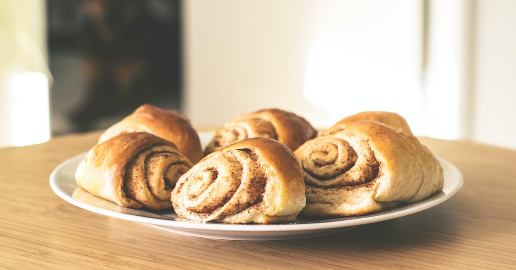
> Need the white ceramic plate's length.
251 mm.
